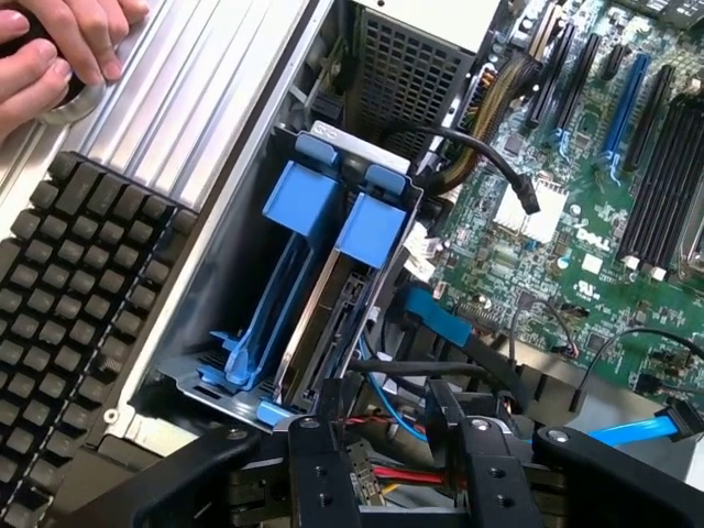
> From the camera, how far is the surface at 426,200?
26.7 cm
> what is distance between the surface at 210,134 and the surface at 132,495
31.2 cm
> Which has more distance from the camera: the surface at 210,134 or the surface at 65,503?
the surface at 210,134
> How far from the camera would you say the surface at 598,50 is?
33.7 cm
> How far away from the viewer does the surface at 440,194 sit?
25.6 cm
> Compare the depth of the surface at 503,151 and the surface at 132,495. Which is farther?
the surface at 503,151
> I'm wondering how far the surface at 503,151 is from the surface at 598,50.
11.7 cm
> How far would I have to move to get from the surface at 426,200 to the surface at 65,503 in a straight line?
22.4 cm
